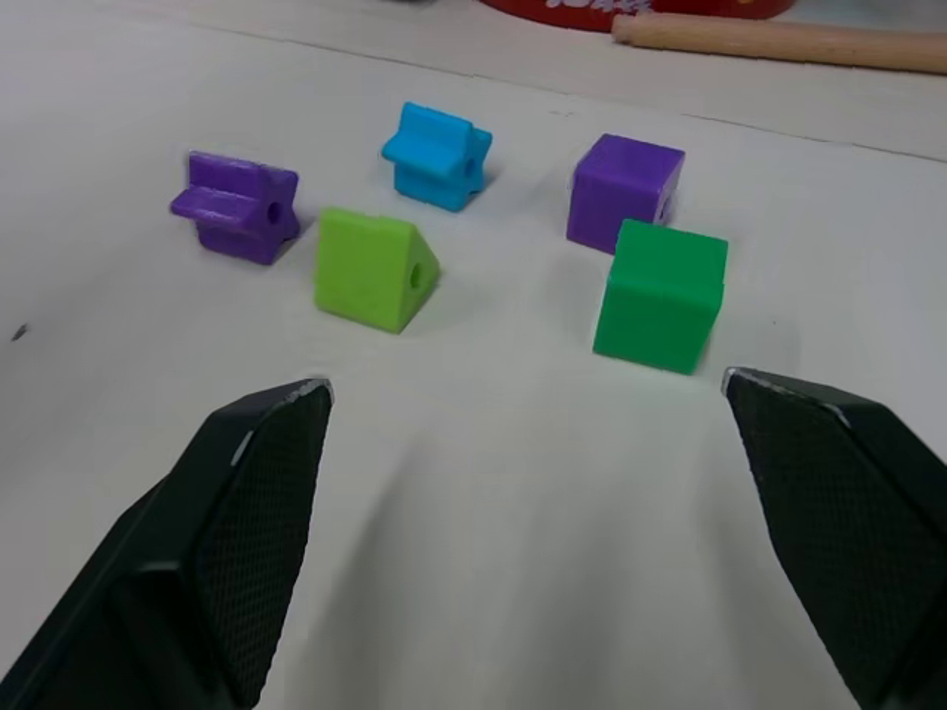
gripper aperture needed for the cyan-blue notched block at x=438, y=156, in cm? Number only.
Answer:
3.7
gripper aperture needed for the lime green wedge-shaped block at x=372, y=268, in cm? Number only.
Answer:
3.9
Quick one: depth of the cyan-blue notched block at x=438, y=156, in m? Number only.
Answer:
0.203
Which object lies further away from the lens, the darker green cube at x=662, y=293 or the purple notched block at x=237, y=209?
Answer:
purple notched block
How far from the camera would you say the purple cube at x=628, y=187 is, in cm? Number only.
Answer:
18.2
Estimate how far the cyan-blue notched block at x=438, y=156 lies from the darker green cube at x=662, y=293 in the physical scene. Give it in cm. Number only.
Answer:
9.7
